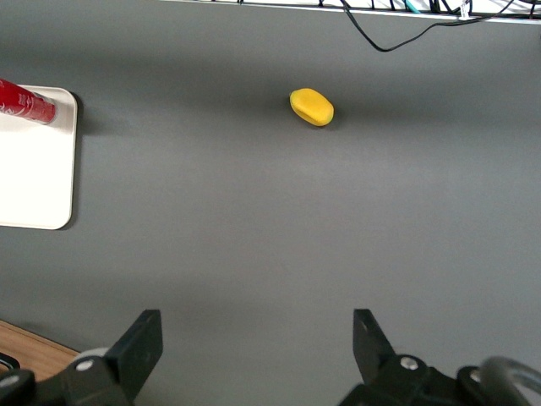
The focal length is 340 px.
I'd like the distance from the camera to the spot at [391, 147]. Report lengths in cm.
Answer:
60.5 centimeters
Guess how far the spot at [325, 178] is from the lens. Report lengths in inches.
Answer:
24.0 inches
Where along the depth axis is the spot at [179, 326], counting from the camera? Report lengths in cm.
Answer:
63.2 centimeters
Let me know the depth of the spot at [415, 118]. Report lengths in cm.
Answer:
60.2 centimeters
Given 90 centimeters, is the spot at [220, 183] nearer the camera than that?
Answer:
Yes
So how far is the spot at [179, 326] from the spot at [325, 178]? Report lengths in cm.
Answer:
38.8 centimeters
